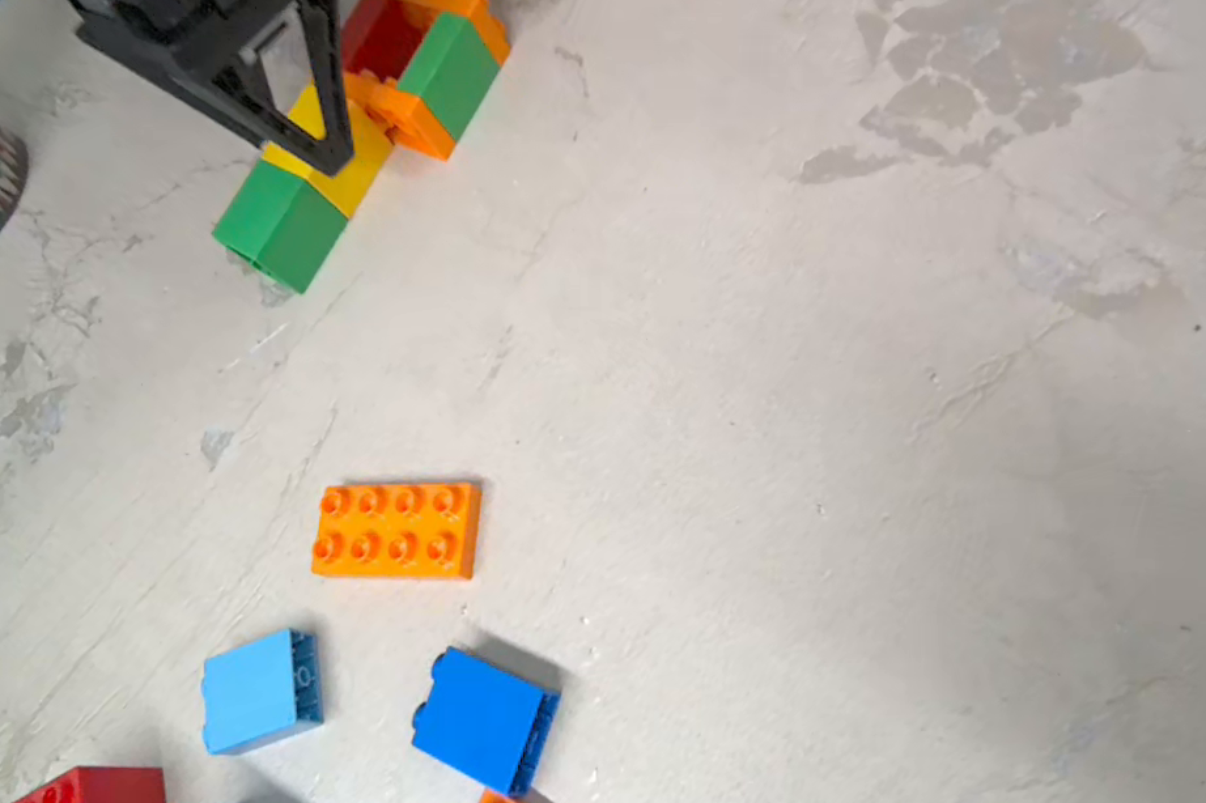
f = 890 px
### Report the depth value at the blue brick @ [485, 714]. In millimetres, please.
~287 mm

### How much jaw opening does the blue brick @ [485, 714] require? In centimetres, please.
~4.2 cm

